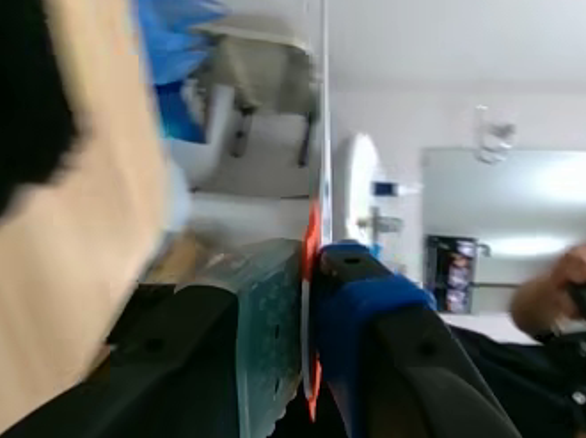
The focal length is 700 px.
**Give me the range from the camera to the spot at pixel (134,344).**
0.087m

**Give me the range from the camera to the spot at pixel (54,316).**
0.405m

**Give me the range from the camera to the spot at pixel (63,98).**
0.191m

**Give me the range from the camera to the spot at pixel (382,133).**
2.460m

**Give me the range from the camera to the spot at pixel (144,91).**
0.524m

**Give me the range from the camera to the spot at pixel (231,415).**
0.097m

**What's the depth of the spot at pixel (290,31) in this frame?**
2.072m

